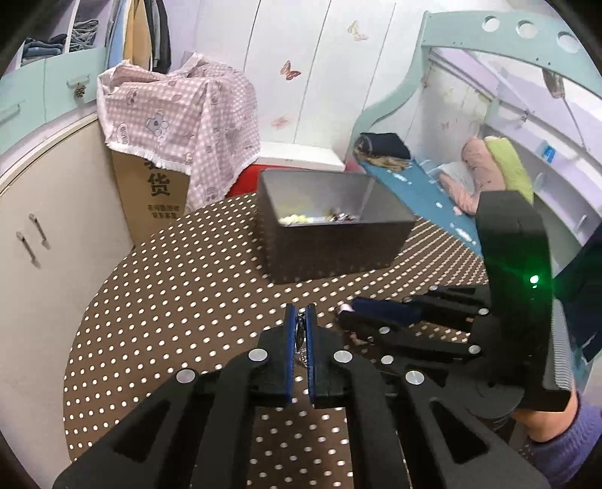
1. Work out how far the spot at pixel column 174, row 307 is from the camera's viewpoint. Measure in cm.
Around 17.1 centimetres.
2. In three-dimensional space, how far apart are the spot at pixel column 128, row 253 and the spot at pixel column 120, row 198, in cm?
Around 28.9 centimetres, point to point.
3. For this image, determine the depth of the spot at pixel column 128, row 253. Measure in cm.
Around 91.7 centimetres.
4. what is distance of the spot at pixel column 120, row 198 to the camera
Measure in cm.
About 77.3 centimetres.
